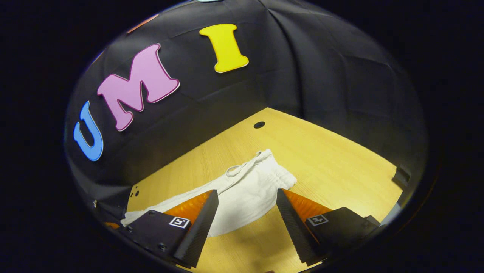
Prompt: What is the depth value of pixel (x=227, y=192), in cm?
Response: ~28.2 centimeters.

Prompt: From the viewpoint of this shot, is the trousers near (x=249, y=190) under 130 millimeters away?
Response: Nope.

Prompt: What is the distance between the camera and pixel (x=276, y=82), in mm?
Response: ~528 millimeters.

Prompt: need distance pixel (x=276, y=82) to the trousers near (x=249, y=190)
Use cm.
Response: ~54.7 centimeters.

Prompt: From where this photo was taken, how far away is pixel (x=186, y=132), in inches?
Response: ~19.3 inches.

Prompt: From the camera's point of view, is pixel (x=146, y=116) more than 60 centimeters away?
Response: Nope.

